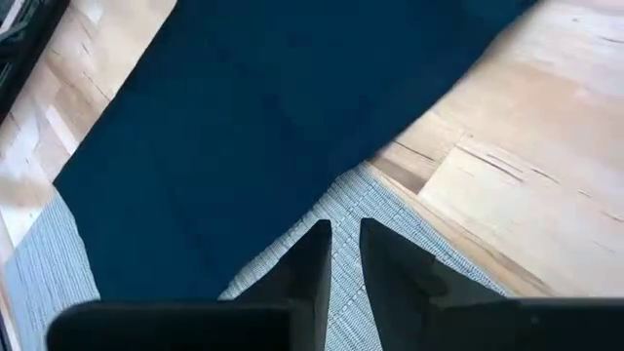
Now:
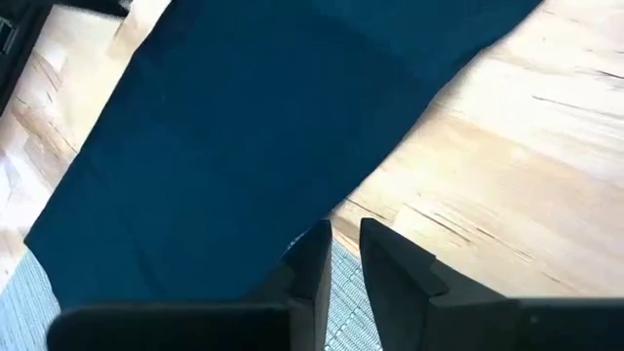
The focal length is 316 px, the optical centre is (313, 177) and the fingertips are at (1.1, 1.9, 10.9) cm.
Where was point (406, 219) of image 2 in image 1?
[455, 160]
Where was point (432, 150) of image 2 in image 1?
[488, 93]
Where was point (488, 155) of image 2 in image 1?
[550, 97]
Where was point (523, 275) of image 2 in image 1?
[580, 215]
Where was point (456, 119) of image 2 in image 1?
[517, 62]
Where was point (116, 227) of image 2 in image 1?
[148, 169]
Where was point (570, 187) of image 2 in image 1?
out of view
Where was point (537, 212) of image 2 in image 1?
[602, 153]
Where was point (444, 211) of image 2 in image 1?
[496, 152]
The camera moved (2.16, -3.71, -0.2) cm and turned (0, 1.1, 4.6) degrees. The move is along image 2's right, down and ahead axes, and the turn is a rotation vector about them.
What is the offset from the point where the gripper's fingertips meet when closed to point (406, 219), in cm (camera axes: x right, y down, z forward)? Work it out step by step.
Match in image 1: (455, 160)
Lens distortion: small
Corrected for the turn = (455, 160) rotated by (0, -1.1, -4.6) degrees = (446, 149)
Parallax in y = 149 − 219 = -70 px
Pixels from centre = 149 − 177 = -28 px
Depth = (focal length × move down − pixels from centre × move ahead) ÷ parallax = (316 × (-3.71) − (-28) × (-0.2)) ÷ (-70) = (-1172.36 − 5.6) ÷ (-70) = -1177.96 ÷ (-70) = 16.8 cm
Right of the camera = (x − centre x) × depth ÷ focal length = (406 − 313) × 16.8 ÷ 316 = 4.9 cm
Down from the camera = (y − centre y) × depth ÷ focal length = (219 − 177) × 16.8 ÷ 316 = 2.2 cm
Offset = (right, down, depth) − fingertips = (4.9, 2.2, 16.8) − (1.1, 1.9, 10.9) = (3.8, 0.3, 5.9) cm
Is that point where the fingertips would close? no
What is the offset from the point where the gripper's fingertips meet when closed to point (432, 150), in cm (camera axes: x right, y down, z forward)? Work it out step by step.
Match in image 1: (488, 93)
Lens distortion: small
Corrected for the turn = (488, 93) rotated by (0, -1.1, -4.6) degrees = (473, 80)
Parallax in y = 80 − 150 = -70 px
Pixels from centre = 80 − 177 = -97 px
Depth = (focal length × move down − pixels from centre × move ahead) ÷ parallax = (316 × (-3.71) − (-97) × (-0.2)) ÷ (-70) = (-1172.36 − 19.4) ÷ (-70) = -1191.76 ÷ (-70) = 17.0 cm
Right of the camera = (x − centre x) × depth ÷ focal length = (432 − 313) × 17.0 ÷ 316 = 6.4 cm
Down from the camera = (y − centre y) × depth ÷ focal length = (150 − 177) × 17.0 ÷ 316 = -1.5 cm
Offset = (right, down, depth) − fingertips = (6.4, -1.5, 17.0) − (1.1, 1.9, 10.9) = (5.3, -3.4, 6.1) cm
Is that point where the fingertips would close? no
